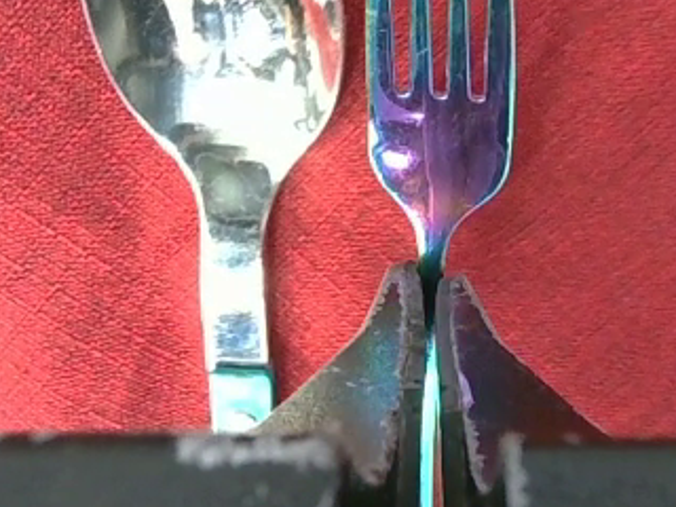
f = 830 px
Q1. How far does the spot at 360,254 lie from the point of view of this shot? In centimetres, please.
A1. Maybe 15.6 cm.

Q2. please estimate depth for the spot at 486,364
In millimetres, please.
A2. Around 98 mm.

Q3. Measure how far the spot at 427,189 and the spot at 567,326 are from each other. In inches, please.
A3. It's about 1.8 in.

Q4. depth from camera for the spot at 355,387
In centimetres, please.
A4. Maybe 9.3 cm.

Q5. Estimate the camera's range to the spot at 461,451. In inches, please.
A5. The spot at 461,451 sits about 2.9 in away.

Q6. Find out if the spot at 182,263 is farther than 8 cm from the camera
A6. yes

